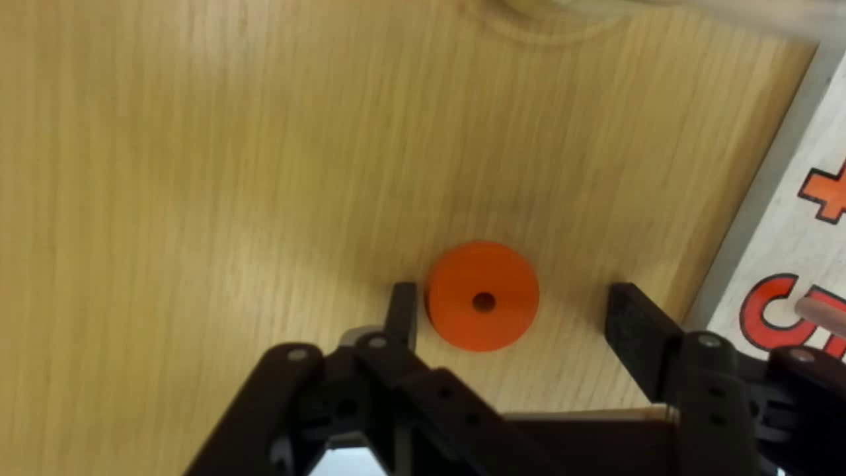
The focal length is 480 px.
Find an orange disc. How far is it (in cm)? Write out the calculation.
Position in the image: (482, 285)
Edges: (425, 296), (539, 296)
Apparent size = 539 - 425 = 114 px
True size ~ 3.6 cm
Distance = focal length * true size / apparent size = 480 * 3.6 / 114 = 15.2 cm
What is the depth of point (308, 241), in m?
0.155
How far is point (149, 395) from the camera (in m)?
0.168
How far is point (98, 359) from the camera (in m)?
0.164
